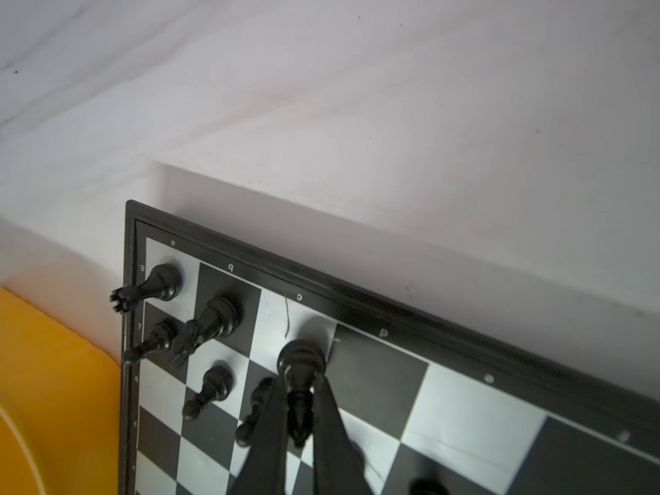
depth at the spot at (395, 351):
11.0cm
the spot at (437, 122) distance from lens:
10.8cm
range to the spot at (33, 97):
17.0cm
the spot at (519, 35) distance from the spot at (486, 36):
0.9cm
